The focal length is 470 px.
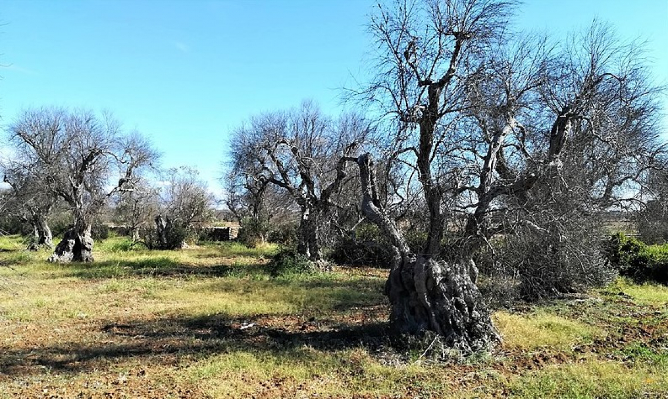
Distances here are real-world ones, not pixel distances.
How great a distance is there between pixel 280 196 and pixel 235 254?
3.58 m

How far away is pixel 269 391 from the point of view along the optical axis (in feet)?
16.7

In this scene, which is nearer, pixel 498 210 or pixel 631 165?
pixel 498 210

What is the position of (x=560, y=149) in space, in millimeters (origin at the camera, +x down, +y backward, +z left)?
(-810, -7648, -3662)

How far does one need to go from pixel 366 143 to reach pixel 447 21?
8.66 feet

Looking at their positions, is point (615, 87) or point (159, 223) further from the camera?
point (159, 223)

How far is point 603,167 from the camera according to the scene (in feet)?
30.3

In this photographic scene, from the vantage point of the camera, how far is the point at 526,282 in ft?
32.9

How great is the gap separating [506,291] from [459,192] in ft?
7.65

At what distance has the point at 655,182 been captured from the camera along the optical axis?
32.0ft

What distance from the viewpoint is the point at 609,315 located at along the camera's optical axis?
8.79 metres

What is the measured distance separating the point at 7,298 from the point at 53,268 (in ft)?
21.7

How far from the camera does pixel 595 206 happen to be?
920 cm

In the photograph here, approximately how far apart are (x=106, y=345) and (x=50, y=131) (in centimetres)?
1870

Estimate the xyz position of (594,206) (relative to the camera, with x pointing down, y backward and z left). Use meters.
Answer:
(0.13, -9.08, -5.00)

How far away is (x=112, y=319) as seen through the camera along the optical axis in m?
8.99

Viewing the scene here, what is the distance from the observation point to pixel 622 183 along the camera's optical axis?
11016 millimetres

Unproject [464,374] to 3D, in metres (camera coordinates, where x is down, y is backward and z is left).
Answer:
(2.03, -5.46, -1.51)

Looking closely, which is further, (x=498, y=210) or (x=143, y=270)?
(x=143, y=270)

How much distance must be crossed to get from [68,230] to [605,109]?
64.0 feet

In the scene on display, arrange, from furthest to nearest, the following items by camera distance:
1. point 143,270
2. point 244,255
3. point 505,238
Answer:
point 244,255 > point 143,270 > point 505,238

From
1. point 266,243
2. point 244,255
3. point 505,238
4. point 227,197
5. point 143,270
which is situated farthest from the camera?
point 227,197

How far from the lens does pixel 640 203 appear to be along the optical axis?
928 centimetres
